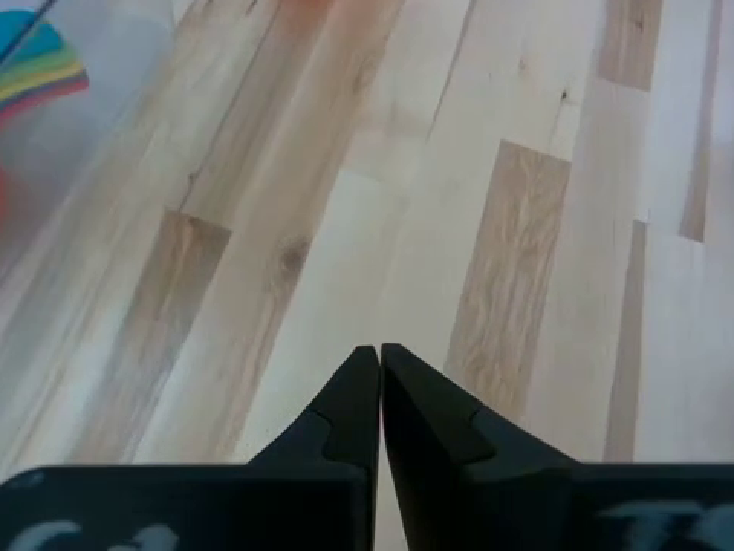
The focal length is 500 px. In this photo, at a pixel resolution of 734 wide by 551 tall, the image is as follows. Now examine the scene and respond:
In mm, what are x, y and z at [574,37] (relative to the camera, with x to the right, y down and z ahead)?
(143, -166, 355)

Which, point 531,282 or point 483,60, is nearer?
point 531,282

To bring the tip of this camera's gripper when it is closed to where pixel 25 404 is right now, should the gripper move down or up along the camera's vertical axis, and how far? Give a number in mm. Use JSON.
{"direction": "down", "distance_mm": 42}

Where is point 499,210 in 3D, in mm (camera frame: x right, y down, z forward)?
(78, -38, 300)

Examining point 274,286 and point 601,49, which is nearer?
point 274,286

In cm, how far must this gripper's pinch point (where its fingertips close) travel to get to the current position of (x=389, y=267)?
17.0

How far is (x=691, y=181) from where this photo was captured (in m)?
0.327

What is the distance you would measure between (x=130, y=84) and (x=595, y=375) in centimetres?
31.8

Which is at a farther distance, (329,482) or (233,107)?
(233,107)

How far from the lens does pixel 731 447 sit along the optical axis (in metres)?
0.273

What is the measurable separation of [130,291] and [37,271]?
5.0 cm

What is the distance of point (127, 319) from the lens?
0.247 m

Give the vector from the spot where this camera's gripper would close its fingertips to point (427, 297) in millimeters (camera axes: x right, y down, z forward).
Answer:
(30, -8, 165)

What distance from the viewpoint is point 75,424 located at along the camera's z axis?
22.7 cm

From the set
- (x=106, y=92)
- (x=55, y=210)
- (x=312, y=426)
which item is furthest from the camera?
(x=106, y=92)

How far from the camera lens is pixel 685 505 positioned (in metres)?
0.037

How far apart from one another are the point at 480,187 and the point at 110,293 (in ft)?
0.715

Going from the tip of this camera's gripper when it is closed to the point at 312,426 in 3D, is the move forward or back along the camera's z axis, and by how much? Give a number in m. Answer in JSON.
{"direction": "back", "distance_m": 0.042}

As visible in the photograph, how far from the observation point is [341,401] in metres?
0.076

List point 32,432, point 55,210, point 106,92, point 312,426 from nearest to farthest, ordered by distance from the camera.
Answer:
1. point 312,426
2. point 32,432
3. point 55,210
4. point 106,92

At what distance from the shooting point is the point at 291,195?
0.284m

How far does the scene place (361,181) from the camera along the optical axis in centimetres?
29.3

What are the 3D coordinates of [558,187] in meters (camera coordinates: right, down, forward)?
(0.116, -0.054, 0.311)

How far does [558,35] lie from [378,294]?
0.232 metres

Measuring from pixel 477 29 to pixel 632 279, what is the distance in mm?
193

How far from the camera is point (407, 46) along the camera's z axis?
1.089 feet

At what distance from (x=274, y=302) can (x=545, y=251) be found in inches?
6.24
